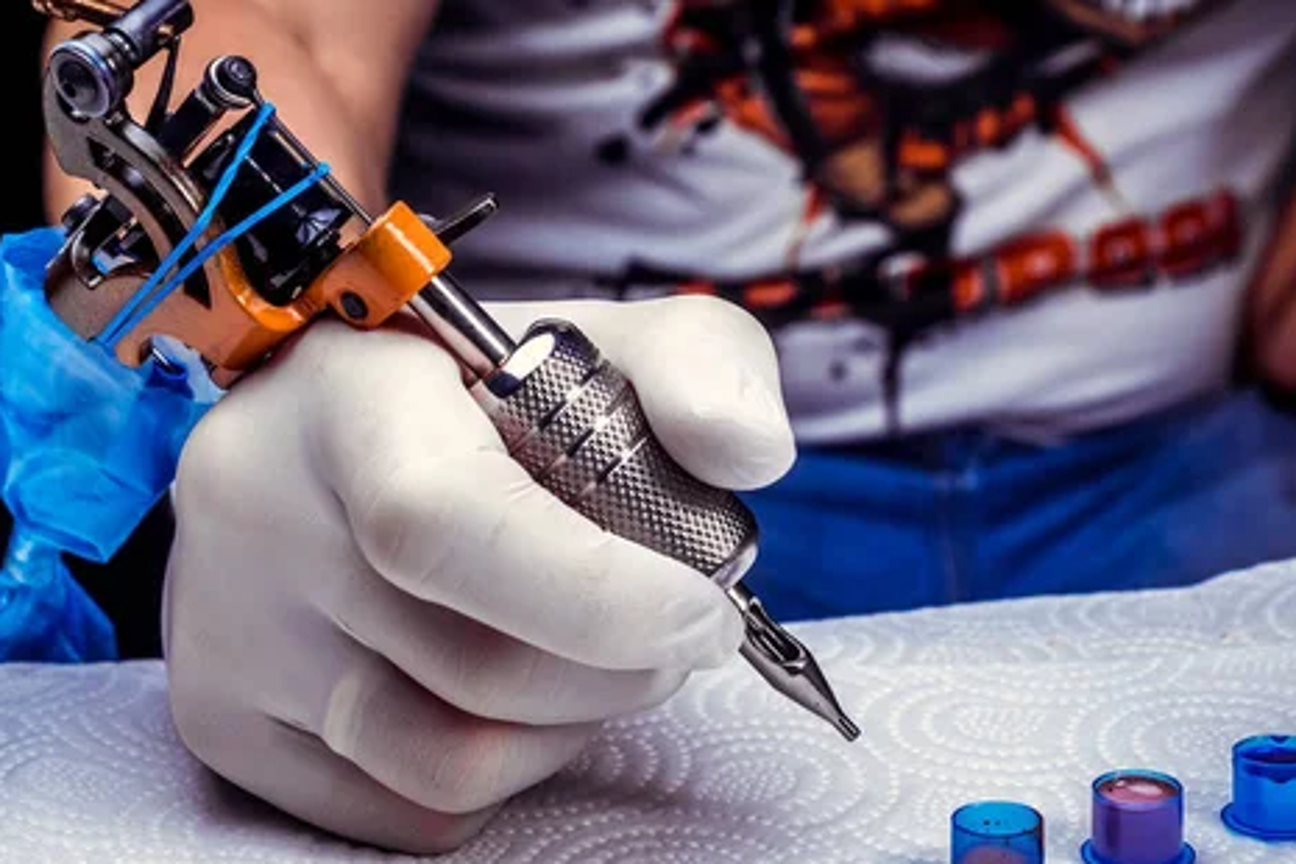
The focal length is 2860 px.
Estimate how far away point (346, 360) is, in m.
0.479
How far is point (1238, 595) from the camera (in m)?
0.590
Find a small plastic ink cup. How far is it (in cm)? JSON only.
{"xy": [999, 859], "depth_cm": 47.0}
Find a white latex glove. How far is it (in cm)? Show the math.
Pixel: (438, 569)
Opposite edges: (176, 714), (778, 391)
Size in the image = sqrt((778 - 176)^2 + (714 - 391)^2) = 683 px
Actual size ≈ 11.5 cm
Distance = focal length * actual size / size in the image = 2860 * 11.5 / 683 = 48.2 cm
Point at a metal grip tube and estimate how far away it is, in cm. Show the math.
Pixel: (611, 452)
Opposite edges: (505, 360), (742, 575)
Size in the image = sqrt((742 - 505)^2 + (575 - 360)^2) = 320 px
Actual size ≈ 5.2 cm
Distance = focal length * actual size / size in the image = 2860 * 5.2 / 320 = 46.5 cm
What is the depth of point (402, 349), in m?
0.477
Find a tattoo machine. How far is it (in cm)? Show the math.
Pixel: (319, 252)
Opposite edges: (45, 85), (854, 726)
Size in the image = sqrt((854 - 45)^2 + (726 - 85)^2) = 1032 px
Actual size ≈ 17.0 cm
Distance = focal length * actual size / size in the image = 2860 * 17.0 / 1032 = 47.1 cm
